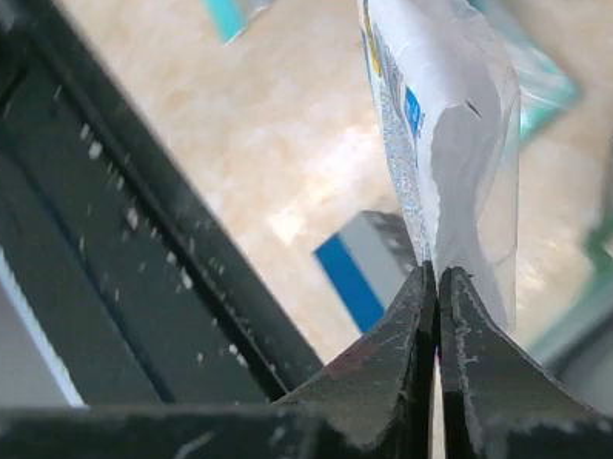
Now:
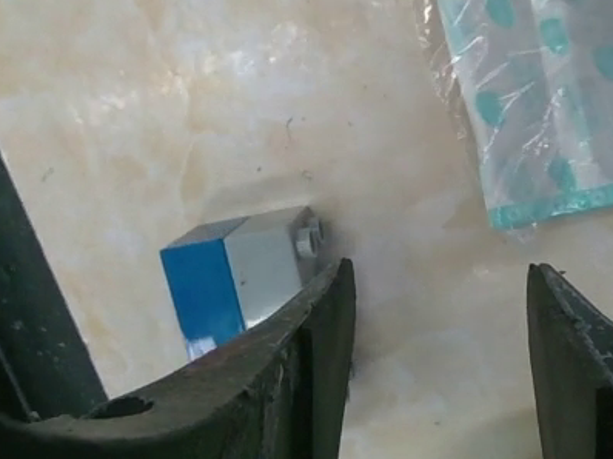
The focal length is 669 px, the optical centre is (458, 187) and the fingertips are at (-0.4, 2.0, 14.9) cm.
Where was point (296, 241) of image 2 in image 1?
[388, 240]
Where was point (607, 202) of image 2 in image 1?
[536, 122]
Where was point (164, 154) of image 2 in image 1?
[316, 223]
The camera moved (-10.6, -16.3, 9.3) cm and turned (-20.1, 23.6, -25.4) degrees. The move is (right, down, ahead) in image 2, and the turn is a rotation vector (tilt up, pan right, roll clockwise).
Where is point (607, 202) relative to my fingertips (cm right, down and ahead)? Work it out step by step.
Match in image 1: (536, 122)
Lens distortion: small
With the camera's turn undone = (536, 122) rotated by (20.1, -23.6, 25.4) degrees = (336, -154)
Disparity in y = -154 − 202 = -356 px
Pixels from centre = -154 − 187 = -341 px
Depth = (focal length × move down − pixels from centre × move ahead) / disparity = (669 × (-16.3) − (-341) × 9.3) / (-356) = (-10904.7 − (-3171.3)) / (-356) = -7733.4 / (-356) = 21.7 cm
Right of the camera = (x − centre x) × depth / focal length = (607 − 458) × 21.7 / 669 = 4.8 cm
Down from the camera = (y − centre y) × depth / focal length = (202 − 187) × 21.7 / 669 = 0.5 cm
Offset = (right, down, depth) − fingertips = (4.8, 0.5, 21.7) − (-0.4, 2.0, 14.9) = (5.2, -1.5, 6.8) cm
If I closed now, would that point be between the fingertips? no
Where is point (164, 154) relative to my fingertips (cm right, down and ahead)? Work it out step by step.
Match in image 1: (316, 223)
Lens distortion: small
With the camera's turn undone = (316, 223) rotated by (20.1, -23.6, 25.4) degrees = (22, -190)
Disparity in y = -190 − 154 = -344 px
Pixels from centre = -190 − 187 = -377 px
Depth = (focal length × move down − pixels from centre × move ahead) / disparity = (669 × (-16.3) − (-377) × 9.3) / (-344) = (-10904.7 − (-3506.1)) / (-344) = -7398.6 / (-344) = 21.5 cm
Right of the camera = (x − centre x) × depth / focal length = (164 − 458) × 21.5 / 669 = -9.4 cm
Down from the camera = (y − centre y) × depth / focal length = (154 − 187) × 21.5 / 669 = -1.1 cm
Offset = (right, down, depth) − fingertips = (-9.4, -1.1, 21.5) − (-0.4, 2.0, 14.9) = (-9.0, -3.1, 6.6) cm
If I closed now, would that point be between the fingertips? no
